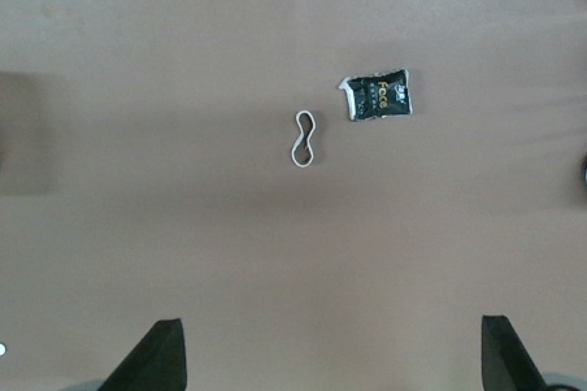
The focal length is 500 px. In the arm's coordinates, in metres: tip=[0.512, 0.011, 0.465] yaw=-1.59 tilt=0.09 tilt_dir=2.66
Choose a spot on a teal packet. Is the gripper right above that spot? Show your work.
Teal packet: pixel (379, 95)
Spot straight below the gripper: (369, 119)
Offset right in the image ≈ 0.012 m
Offset up in the image ≈ 0.029 m
Image right, in the arm's axes = (cos(yaw), sin(yaw)) = (cos(-1.59), sin(-1.59)) = (-0.019, -1.000)
Image up, in the arm's axes = (-sin(yaw), cos(yaw)) = (1.000, -0.019)
Move = offset right × image right + offset up × image up = 0.012 × (-0.019, -1.000) + 0.029 × (1.000, -0.019) = (0.029, -0.013) m
Target = tip + move = (0.512, 0.011) + (0.029, -0.013) = (0.541, -0.002) m
Distance to move = √(0.029² + (-0.013)²) = 0.032 m
Lined up (within 0.02 m)? 0.032 ≥ 0.02, so no
